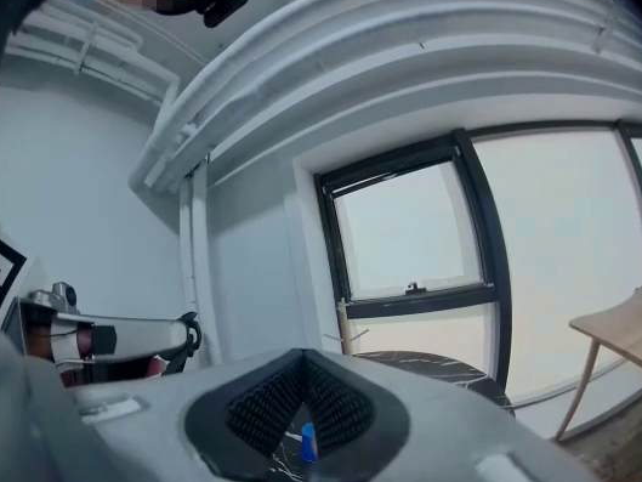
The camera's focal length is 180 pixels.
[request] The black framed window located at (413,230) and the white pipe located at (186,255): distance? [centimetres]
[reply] approx 142.5 centimeters
